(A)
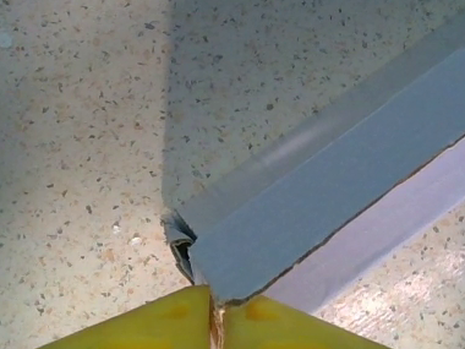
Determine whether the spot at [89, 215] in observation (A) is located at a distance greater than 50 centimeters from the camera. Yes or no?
no

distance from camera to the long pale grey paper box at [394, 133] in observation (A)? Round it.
The depth is 10 centimeters.

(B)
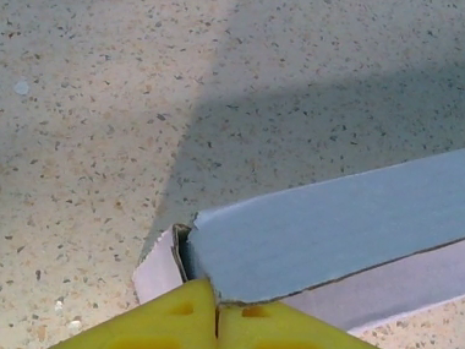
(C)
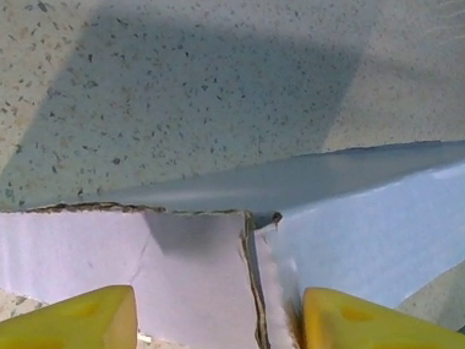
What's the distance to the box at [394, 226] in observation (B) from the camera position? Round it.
It's roughly 11 centimeters from the lens.

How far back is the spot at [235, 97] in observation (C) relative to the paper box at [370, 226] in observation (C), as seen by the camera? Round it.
It's 16 centimeters deeper.

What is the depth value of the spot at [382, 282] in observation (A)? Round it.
The depth is 25 centimeters.

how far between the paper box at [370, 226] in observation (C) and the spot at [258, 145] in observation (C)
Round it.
18 centimeters

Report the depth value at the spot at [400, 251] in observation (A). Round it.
The spot at [400, 251] in observation (A) sits about 25 centimeters away.

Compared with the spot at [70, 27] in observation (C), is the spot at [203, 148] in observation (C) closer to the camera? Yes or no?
no

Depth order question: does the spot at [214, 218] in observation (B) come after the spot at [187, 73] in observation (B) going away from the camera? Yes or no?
no

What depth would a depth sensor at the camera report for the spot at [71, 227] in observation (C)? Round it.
Looks like 13 centimeters.

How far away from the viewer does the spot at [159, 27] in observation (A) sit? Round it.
Roughly 24 centimeters from the viewpoint.

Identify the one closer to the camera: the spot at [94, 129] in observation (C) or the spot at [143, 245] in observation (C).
That's the spot at [143, 245] in observation (C).

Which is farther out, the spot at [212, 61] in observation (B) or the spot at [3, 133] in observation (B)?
The spot at [212, 61] in observation (B) sits farther back.

